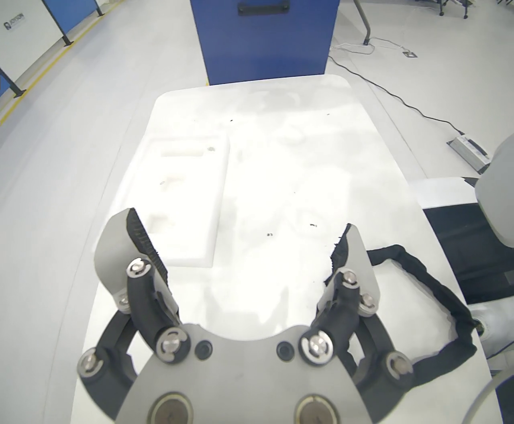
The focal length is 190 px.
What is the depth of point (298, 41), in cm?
54.7
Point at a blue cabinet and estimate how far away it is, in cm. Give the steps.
Location: (263, 37)
Endpoints: (199, 42), (330, 42)
Size in the image = 330 - 199 = 131 px
Physical size: about 40.2 cm
Depth = focal length * physical size / size in the image = 190 * 40.2 / 131 = 58.3 cm
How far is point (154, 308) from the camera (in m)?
0.07
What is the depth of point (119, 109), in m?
1.65
